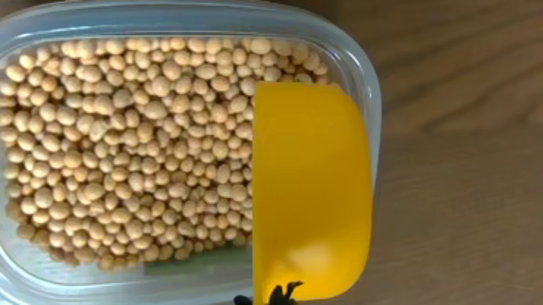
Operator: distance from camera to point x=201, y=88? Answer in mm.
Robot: 188 mm
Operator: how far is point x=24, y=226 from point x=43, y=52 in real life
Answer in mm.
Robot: 68 mm
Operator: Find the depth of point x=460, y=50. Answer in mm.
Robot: 283 mm
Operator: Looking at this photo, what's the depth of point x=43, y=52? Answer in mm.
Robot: 170 mm
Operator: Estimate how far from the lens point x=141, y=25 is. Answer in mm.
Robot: 166 mm
